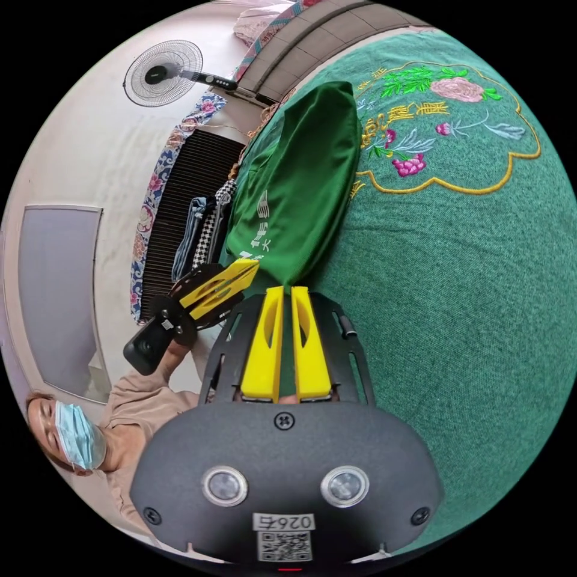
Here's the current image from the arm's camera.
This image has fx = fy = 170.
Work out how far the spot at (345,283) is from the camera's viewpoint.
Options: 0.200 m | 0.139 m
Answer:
0.200 m
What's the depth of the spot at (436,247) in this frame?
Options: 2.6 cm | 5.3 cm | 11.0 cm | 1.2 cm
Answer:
11.0 cm
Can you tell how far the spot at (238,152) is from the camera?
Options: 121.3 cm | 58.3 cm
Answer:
121.3 cm
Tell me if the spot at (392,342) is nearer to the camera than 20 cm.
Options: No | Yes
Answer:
Yes
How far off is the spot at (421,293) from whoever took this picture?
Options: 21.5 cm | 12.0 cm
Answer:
12.0 cm
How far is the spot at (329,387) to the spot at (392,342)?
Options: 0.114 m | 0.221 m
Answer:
0.114 m
